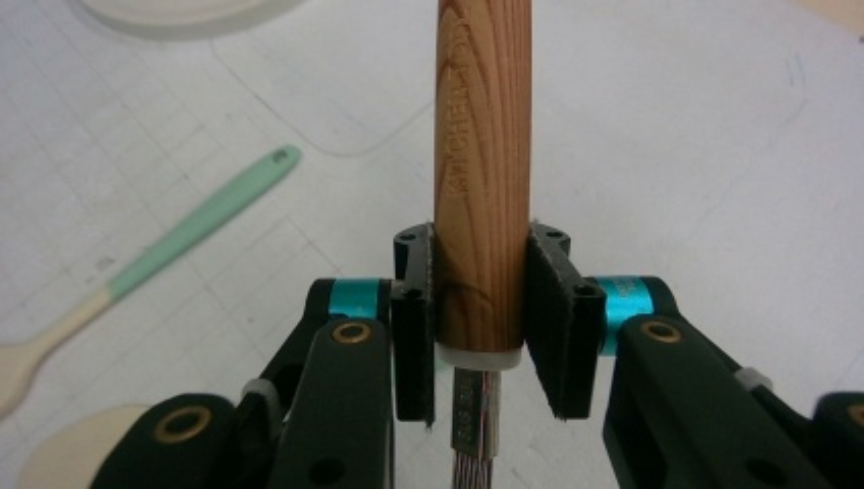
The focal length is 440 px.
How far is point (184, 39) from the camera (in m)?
0.261
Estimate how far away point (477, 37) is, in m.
0.091
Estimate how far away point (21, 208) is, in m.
0.229
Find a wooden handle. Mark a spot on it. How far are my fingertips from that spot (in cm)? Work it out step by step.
Where the fingertips would meet: at (467, 269), depth ≈ 11.2 cm
Wooden handle: at (483, 25), depth ≈ 9.0 cm
Ahead = object depth - fingertip depth = 9.0 - 11.2 = -2.2 cm
Right of the fingertips ≈ 0.2 cm
Down from the fingertips ≈ -5.1 cm
Straight-line distance = √(ahead² + right² + down²) = √((-2.2)² + 0.2² + (-5.1)²) = 5.6 cm
